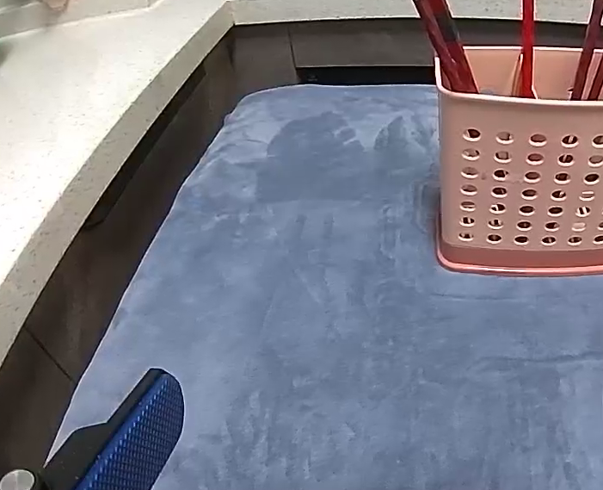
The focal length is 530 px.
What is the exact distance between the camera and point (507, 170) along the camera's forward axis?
0.29 m

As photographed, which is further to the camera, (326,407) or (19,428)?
(19,428)

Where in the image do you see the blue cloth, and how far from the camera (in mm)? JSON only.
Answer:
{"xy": [389, 387], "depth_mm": 317}

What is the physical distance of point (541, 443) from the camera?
0.886ft

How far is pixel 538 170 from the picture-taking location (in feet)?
0.94

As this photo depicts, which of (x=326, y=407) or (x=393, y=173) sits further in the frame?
(x=393, y=173)

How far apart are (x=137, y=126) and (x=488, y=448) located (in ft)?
1.43

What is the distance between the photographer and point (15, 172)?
45.7cm

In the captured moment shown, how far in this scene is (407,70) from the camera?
709 millimetres

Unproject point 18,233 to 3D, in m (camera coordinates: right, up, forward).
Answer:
(-0.233, 0.006, 0.390)

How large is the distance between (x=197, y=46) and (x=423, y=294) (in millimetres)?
438

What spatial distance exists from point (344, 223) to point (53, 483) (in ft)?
1.17

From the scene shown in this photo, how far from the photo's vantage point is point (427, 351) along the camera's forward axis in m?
0.33

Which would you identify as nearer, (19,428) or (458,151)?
(458,151)

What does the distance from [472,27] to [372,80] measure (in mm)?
169

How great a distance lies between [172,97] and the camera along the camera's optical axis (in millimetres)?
582

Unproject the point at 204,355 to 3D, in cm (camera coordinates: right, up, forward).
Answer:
(-6.9, -7.6, 36.0)

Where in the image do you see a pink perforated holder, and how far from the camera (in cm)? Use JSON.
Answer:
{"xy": [569, 181], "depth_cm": 28.8}

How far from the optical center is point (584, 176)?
282mm
